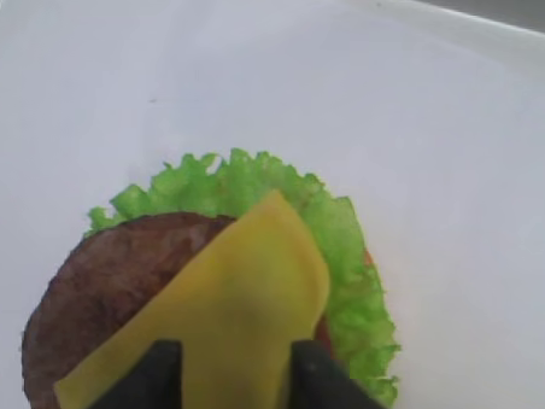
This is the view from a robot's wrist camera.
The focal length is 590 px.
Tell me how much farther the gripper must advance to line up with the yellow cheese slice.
3.0 cm

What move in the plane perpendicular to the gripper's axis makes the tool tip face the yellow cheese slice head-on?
0.4 cm right, 0.6 cm up

